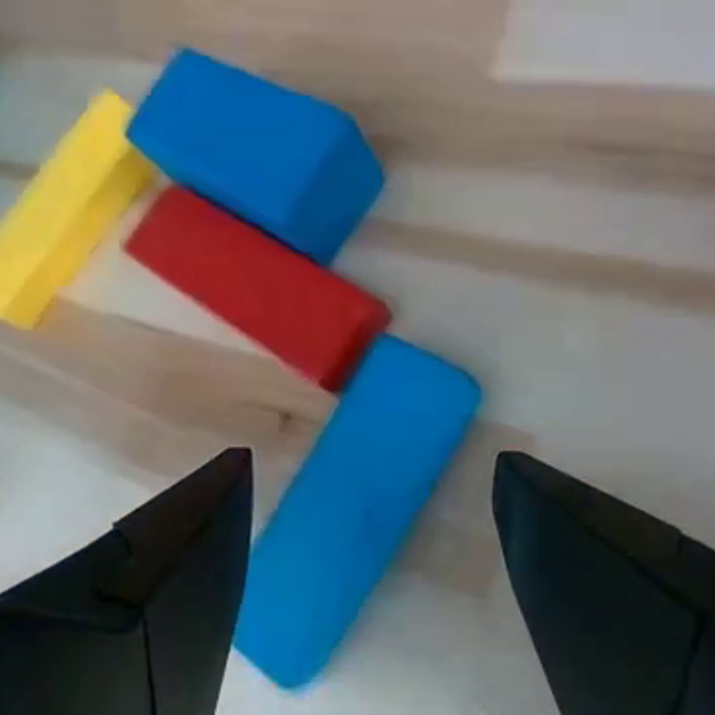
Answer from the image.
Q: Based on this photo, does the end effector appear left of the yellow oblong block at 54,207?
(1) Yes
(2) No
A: (2) No
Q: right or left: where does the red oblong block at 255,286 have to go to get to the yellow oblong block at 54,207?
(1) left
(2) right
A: (1) left
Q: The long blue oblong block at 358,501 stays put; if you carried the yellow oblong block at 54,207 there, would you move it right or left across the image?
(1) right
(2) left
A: (1) right
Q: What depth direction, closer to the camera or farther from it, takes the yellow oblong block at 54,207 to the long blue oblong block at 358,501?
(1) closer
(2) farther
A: (1) closer
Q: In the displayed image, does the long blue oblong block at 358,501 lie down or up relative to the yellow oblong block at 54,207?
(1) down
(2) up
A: (1) down
